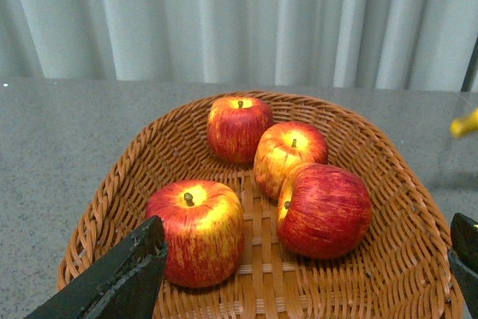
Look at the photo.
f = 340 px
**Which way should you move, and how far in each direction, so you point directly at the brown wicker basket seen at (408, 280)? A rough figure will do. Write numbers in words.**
eight centimetres right / eleven centimetres down

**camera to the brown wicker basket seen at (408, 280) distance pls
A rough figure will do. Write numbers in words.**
twenty-one centimetres

